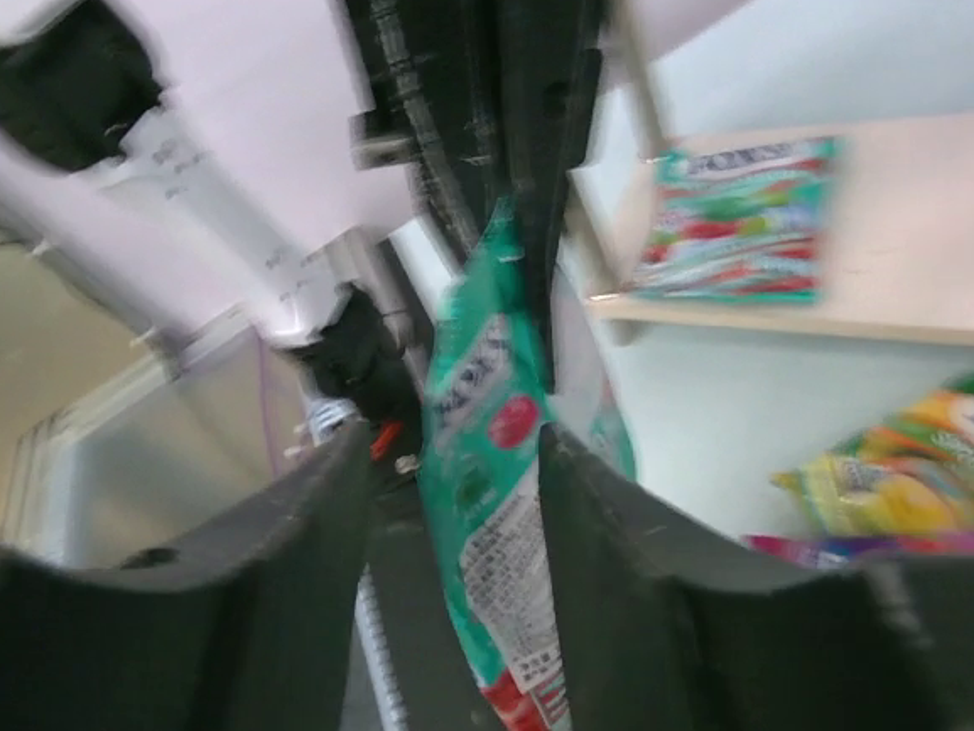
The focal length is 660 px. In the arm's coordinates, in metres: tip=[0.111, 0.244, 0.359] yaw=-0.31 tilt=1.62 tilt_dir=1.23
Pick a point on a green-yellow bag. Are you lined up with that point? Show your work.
Green-yellow bag: pixel (907, 473)
Spot straight below the gripper: (492, 479)
Error right in the picture: about 0.151 m
Error up in the picture: about 0.122 m
Picture right, in the arm's axes = (cos(yaw), sin(yaw)) = (cos(-0.31), sin(-0.31)) = (0.952, -0.305)
Picture up, in the arm's axes = (-sin(yaw), cos(yaw)) = (0.305, 0.952)
Move = error right * picture right + error up * picture up = 0.151 * (0.952, -0.305) + 0.122 * (0.305, 0.952) = (0.181, 0.070) m
Target = tip + move = (0.111, 0.244) + (0.181, 0.070) = (0.292, 0.314) m
Distance to move = sqrt(0.181^2 + 0.070^2) = 0.194 m
Lined up (within 0.02 m)? 0.194 >= 0.02, so no
